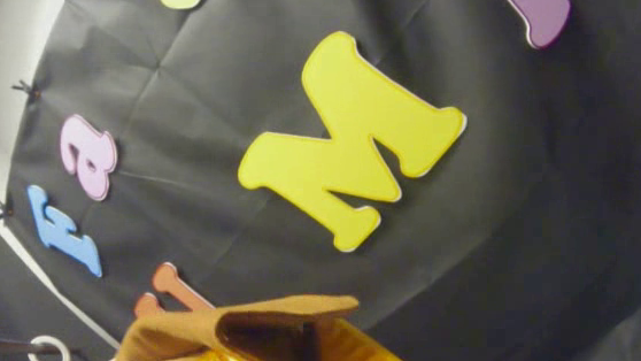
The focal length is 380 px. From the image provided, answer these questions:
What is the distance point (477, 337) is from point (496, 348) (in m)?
0.073

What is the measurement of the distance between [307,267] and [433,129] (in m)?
0.342

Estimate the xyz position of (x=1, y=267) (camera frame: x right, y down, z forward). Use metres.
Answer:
(-0.968, 0.327, 0.782)

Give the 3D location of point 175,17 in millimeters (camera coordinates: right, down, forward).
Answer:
(-278, -358, 609)

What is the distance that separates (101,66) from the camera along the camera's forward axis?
0.683 metres

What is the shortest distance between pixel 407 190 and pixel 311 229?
176 mm

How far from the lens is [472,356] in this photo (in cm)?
64.6

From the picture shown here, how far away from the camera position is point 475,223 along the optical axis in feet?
1.836

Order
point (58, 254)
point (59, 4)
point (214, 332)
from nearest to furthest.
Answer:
point (214, 332), point (58, 254), point (59, 4)

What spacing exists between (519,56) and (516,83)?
0.048 metres

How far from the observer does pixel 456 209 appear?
559 mm

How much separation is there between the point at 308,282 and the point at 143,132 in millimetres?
463

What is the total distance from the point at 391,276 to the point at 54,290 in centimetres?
86.9

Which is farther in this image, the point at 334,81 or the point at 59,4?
the point at 59,4

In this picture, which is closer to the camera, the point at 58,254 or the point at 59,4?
the point at 58,254

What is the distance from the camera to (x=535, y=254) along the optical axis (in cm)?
56.4

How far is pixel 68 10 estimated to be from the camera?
68.9 cm

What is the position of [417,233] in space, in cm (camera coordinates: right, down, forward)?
(15.9, 10.0, 58.2)

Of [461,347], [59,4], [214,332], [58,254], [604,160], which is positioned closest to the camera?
[214,332]

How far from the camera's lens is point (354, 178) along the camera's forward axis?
57.7cm

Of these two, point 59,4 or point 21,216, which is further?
point 59,4

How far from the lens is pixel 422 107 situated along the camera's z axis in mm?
530

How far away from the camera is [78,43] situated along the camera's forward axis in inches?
27.13
